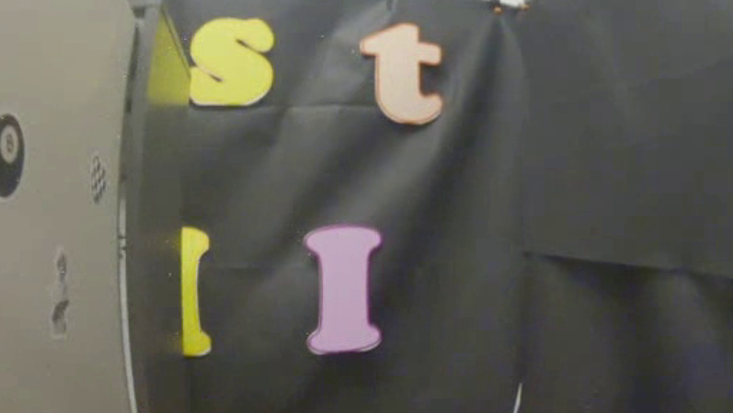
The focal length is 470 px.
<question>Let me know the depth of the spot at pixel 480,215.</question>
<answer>approx. 965 mm</answer>
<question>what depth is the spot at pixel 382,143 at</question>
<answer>approx. 961 mm</answer>
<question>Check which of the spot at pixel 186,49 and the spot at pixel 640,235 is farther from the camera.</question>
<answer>the spot at pixel 186,49</answer>
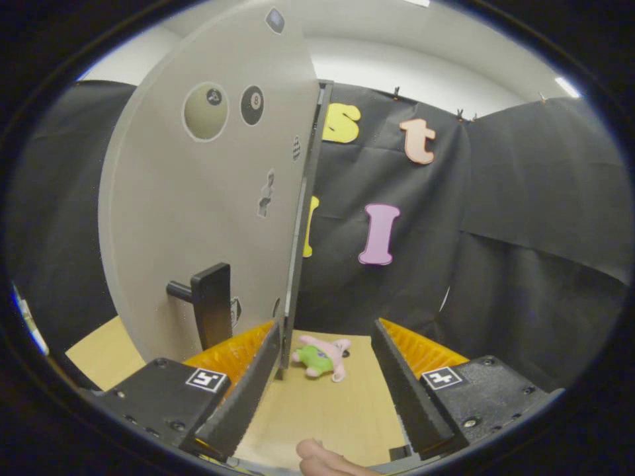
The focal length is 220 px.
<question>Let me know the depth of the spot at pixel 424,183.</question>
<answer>approx. 833 mm</answer>
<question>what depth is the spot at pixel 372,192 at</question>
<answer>approx. 882 mm</answer>
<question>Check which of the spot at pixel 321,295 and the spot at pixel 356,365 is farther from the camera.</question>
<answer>the spot at pixel 321,295</answer>
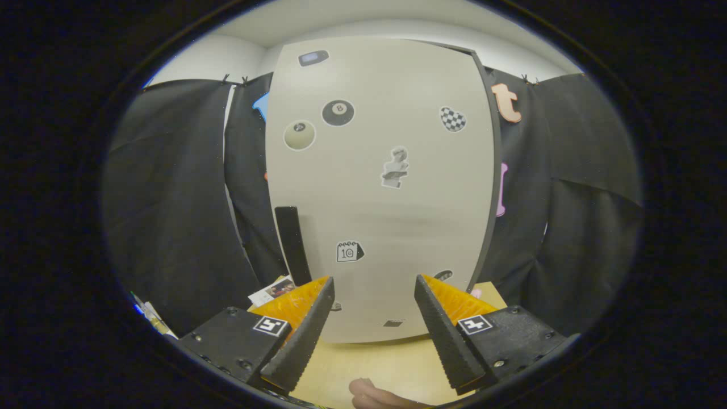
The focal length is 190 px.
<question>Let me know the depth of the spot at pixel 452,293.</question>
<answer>approx. 111 mm</answer>
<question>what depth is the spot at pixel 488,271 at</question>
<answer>approx. 866 mm</answer>
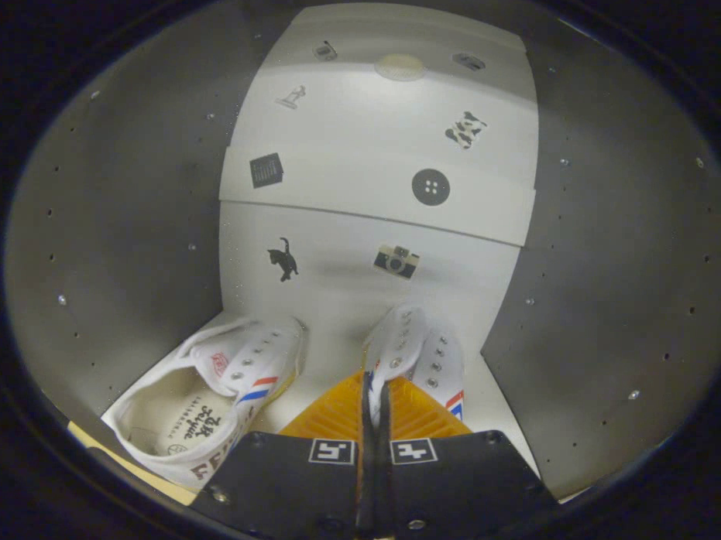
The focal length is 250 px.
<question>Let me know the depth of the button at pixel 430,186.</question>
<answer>approx. 233 mm</answer>
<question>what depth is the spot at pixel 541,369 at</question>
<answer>approx. 159 mm</answer>
